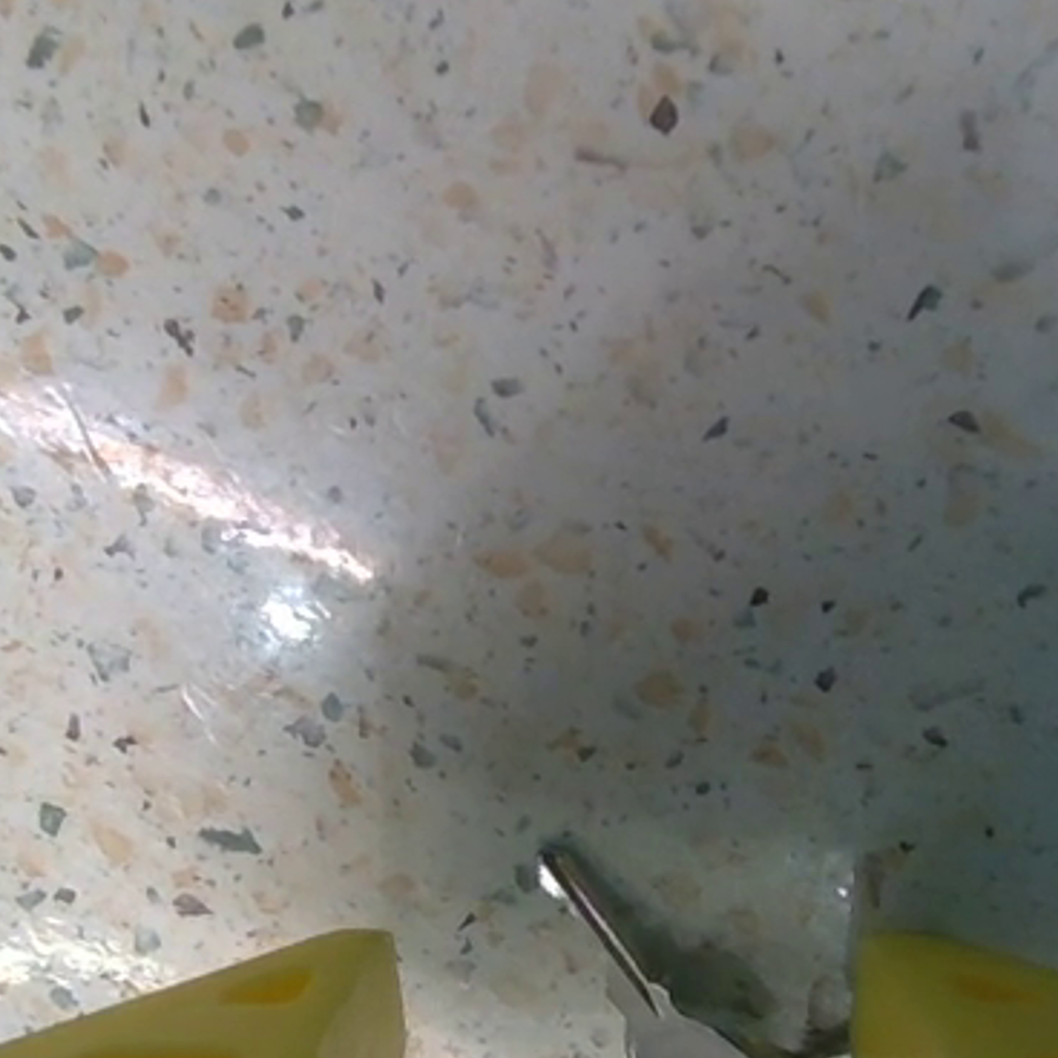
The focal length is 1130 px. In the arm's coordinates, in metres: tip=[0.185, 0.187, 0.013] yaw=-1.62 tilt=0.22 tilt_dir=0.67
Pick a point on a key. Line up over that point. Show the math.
Key: pixel (677, 1047)
Where the gripper would land: (634, 938)
Error right in the picture: about 0.005 m
Error up in the picture: about -0.012 m
Picture right, in the arm's axes = (cos(yaw), sin(yaw)) = (cos(-1.62), sin(-1.62)) = (-0.049, -0.999)
Picture up, in the arm's axes = (-sin(yaw), cos(yaw)) = (0.999, -0.049)
Move = error right * picture right + error up * picture up = 0.005 * (-0.049, -0.999) + (-0.012) * (0.999, -0.049) = (-0.012, -0.004) m
Goal = tip + move = (0.185, 0.187) + (-0.012, -0.004) = (0.173, 0.183) m
Length of the move = sqrt((-0.012)^2 + (-0.004)^2) = 0.013 m
Lined up before moving (within 0.02 m)? 0.013 < 0.02, so yes
